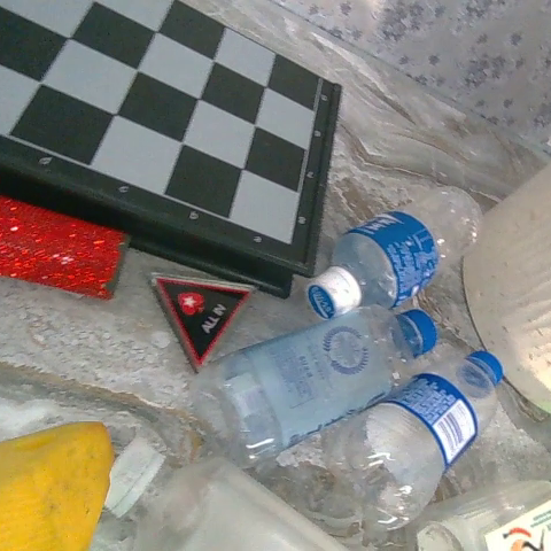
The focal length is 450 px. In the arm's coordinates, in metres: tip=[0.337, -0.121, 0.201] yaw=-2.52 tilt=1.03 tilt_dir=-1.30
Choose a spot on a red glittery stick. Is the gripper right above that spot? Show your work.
Red glittery stick: pixel (26, 239)
Where the gripper would land: (171, 483)
Offset right in the image: about -0.089 m
Offset up in the image: about 0.104 m
Image right, in the arm's axes = (cos(yaw), sin(yaw)) = (cos(-2.52), sin(-2.52)) = (-0.813, -0.582)
Image up, in the arm's axes = (-sin(yaw), cos(yaw)) = (0.582, -0.813)
Move = offset right * image right + offset up * image up = -0.089 * (-0.813, -0.582) + 0.104 * (0.582, -0.813) = (0.133, -0.033) m
Goal = tip + move = (0.337, -0.121) + (0.133, -0.033) = (0.470, -0.154) m
Distance to move = sqrt(0.133^2 + (-0.033)^2) = 0.137 m
Lined up (within 0.02 m)? 0.137 >= 0.02, so no
